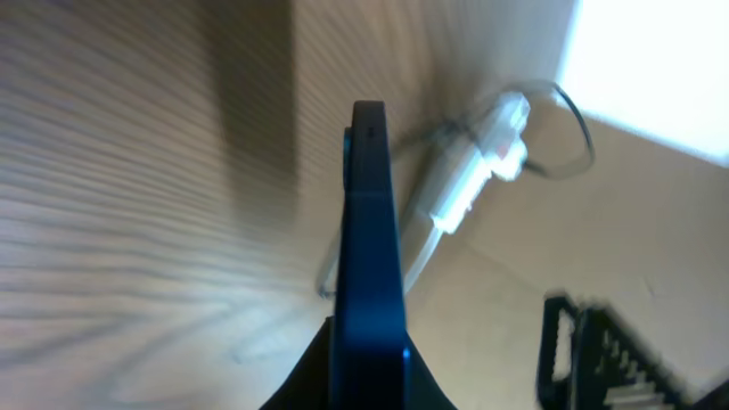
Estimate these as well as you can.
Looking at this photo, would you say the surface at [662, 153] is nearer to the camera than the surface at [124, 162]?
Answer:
No.
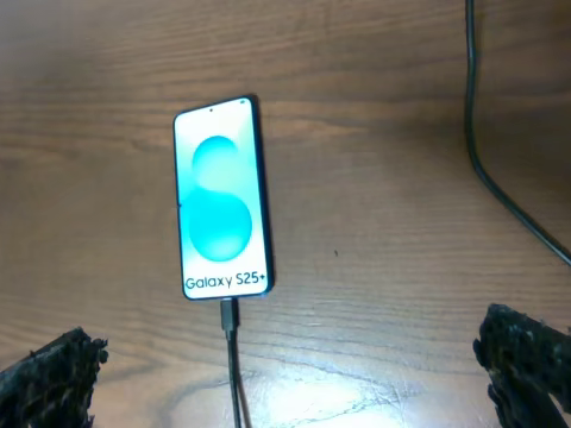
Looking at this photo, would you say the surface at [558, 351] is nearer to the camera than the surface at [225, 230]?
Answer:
Yes.
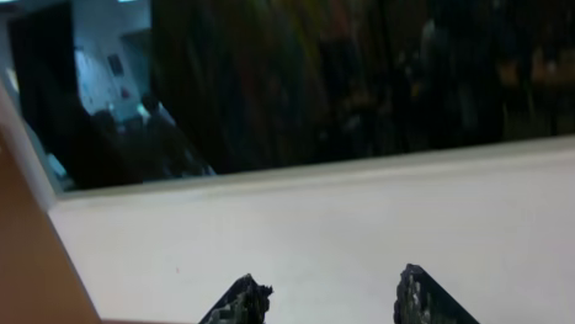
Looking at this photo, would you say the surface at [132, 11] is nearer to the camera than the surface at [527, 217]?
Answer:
No.
